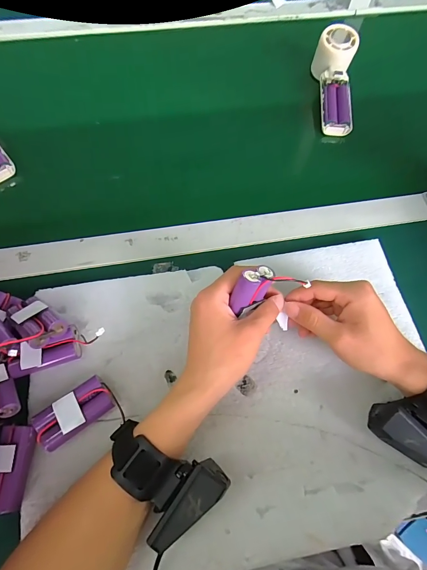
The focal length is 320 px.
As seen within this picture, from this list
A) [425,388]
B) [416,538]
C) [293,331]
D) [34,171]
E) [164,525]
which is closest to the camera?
[164,525]

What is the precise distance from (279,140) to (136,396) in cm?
52.6

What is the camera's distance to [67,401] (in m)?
0.290

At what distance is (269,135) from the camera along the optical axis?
615 mm

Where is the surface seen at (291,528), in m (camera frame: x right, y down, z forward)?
(0.067, 0.209, 0.276)

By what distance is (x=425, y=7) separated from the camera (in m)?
0.592

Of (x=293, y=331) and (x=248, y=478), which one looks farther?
(x=293, y=331)

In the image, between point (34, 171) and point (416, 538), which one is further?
point (416, 538)

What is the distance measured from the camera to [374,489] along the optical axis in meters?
0.289

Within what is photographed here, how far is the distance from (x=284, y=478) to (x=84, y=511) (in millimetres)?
170

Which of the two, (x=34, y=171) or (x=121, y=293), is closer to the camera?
(x=121, y=293)

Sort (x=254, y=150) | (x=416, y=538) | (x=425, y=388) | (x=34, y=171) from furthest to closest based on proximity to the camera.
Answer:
(x=416, y=538)
(x=254, y=150)
(x=34, y=171)
(x=425, y=388)

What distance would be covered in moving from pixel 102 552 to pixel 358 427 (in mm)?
239

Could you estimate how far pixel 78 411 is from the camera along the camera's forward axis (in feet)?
0.949

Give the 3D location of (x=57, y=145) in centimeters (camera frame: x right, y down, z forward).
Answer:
(-28.4, -25.5, 58.5)

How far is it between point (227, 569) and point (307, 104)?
0.658 meters

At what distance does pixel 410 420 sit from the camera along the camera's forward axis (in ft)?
0.904

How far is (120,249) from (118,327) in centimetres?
10.1

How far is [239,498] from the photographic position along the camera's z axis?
28.5 centimetres

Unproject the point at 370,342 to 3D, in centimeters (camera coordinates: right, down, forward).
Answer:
(13.4, 4.9, 27.3)

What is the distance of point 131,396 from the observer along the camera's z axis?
0.313 m

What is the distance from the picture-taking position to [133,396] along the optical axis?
313 millimetres

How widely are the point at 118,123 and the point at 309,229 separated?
0.456m
